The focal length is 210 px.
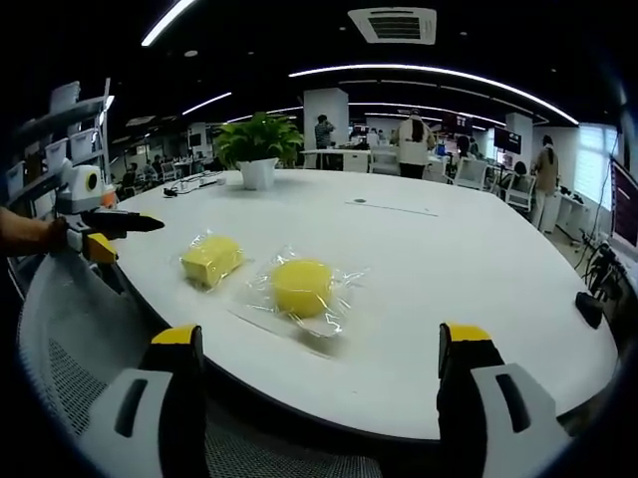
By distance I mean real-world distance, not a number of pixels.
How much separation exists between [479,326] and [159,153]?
760.7cm

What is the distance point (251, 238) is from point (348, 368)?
0.34 m

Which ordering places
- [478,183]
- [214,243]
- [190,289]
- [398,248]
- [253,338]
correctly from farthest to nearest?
[478,183] → [398,248] → [214,243] → [190,289] → [253,338]

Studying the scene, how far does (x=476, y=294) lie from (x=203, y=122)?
7.49 m

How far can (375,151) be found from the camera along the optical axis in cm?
295.5

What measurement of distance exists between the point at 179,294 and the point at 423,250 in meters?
0.44

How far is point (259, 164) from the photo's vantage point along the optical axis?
0.77m

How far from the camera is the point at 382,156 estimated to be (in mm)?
2916

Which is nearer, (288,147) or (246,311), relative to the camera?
(246,311)

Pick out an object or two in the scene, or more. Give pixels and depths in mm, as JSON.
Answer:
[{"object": "table", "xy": [449, 260], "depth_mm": 335}]

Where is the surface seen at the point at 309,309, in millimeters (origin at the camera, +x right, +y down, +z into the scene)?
(-13, 86, 234)

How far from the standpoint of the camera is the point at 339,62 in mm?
3067

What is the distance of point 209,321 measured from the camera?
225 millimetres

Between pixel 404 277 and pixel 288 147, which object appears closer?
pixel 404 277

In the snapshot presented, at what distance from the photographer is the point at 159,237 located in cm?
44.9

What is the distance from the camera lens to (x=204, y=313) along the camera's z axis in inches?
9.34

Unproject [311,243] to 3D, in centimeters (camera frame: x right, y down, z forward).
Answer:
(-1.8, 1.6, 40.8)

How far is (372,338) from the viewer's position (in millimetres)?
208
